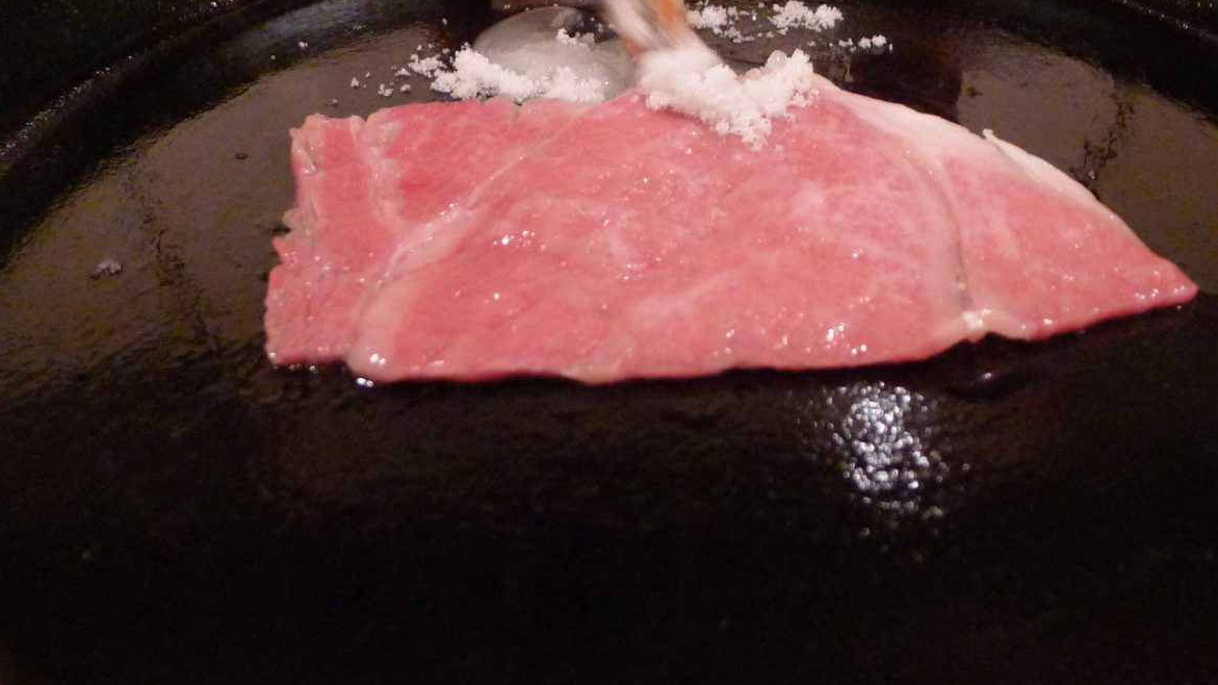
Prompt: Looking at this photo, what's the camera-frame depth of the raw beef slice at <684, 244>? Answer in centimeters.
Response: about 30.7 cm

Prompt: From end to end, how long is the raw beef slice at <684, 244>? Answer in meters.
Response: about 0.203 m

